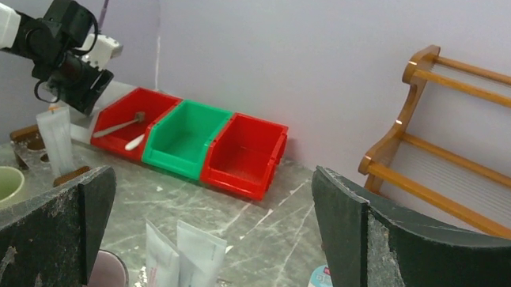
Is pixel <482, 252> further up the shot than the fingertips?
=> no
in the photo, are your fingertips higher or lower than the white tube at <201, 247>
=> higher
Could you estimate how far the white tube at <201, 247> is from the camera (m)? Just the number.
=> 0.305
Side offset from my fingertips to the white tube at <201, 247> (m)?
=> 0.016 to the left
